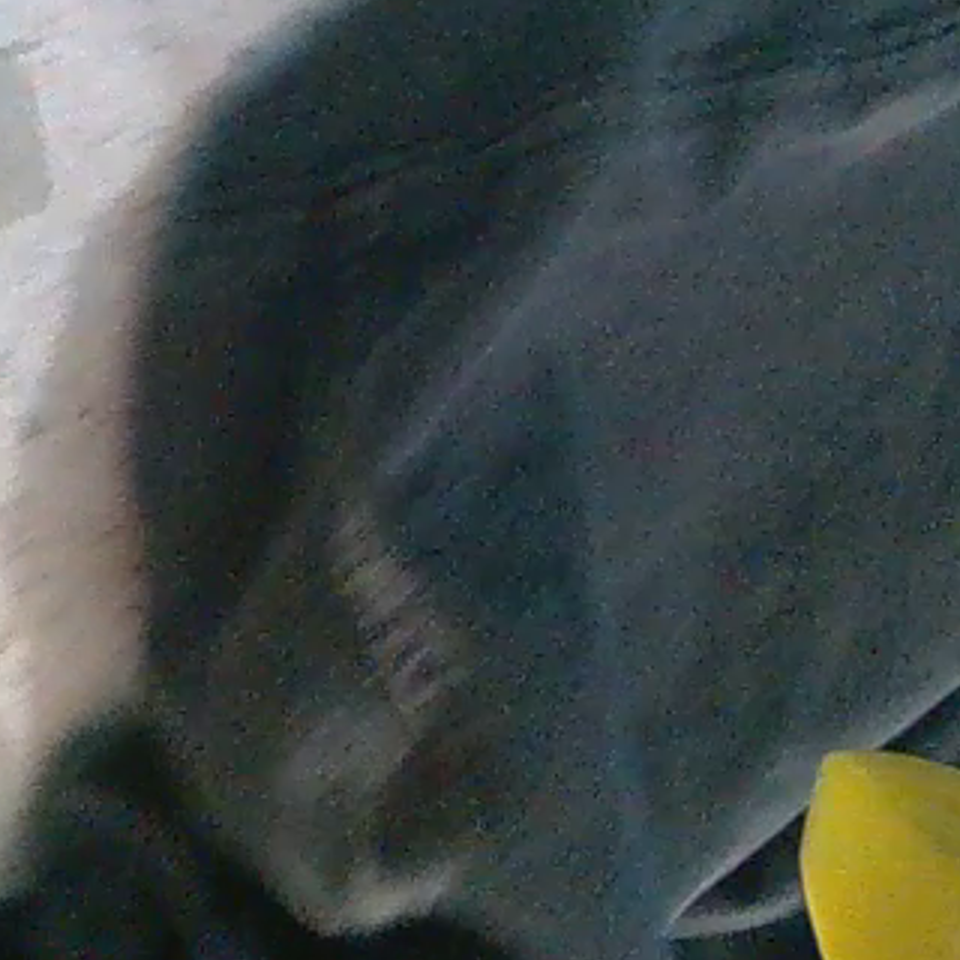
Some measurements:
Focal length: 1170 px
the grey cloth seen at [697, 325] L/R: right
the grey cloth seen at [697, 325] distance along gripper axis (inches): 3.6
